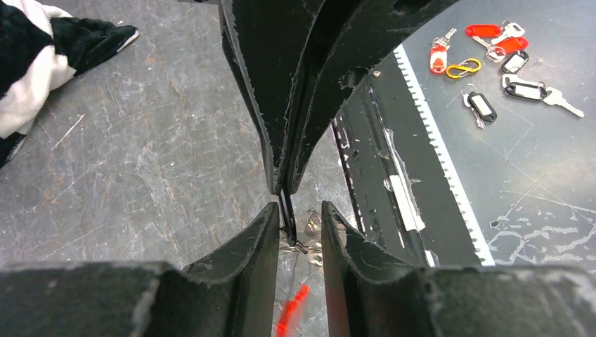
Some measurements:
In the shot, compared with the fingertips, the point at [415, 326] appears lower.
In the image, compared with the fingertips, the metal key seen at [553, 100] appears higher.
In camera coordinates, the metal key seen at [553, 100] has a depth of 38.9 cm.
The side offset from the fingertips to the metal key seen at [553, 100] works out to 32.8 cm to the right.
